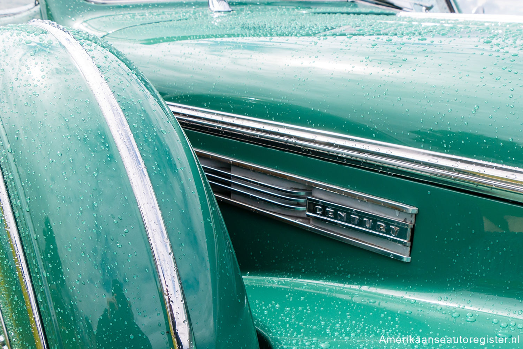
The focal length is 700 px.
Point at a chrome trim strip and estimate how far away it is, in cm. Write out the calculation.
Location: (313, 182)
Edges: (194, 149), (417, 211)
Size in the image = √((417 - 194)² + (211 - 149)²) = 231 px
True size ≈ 33.4 cm
Distance = focal length × true size / size in the image = 700 × 33.4 / 231 = 101.2 cm
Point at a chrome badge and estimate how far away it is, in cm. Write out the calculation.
Location: (359, 221)
Edges: (307, 206), (410, 234)
Size in the image = √((410 - 307)² + (234 - 206)²) = 107 px
True size ≈ 15.3 cm
Distance = focal length × true size / size in the image = 700 × 15.3 / 107 = 100.1 cm
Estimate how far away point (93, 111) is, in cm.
85.1
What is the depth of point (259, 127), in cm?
105.0
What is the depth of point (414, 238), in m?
0.979
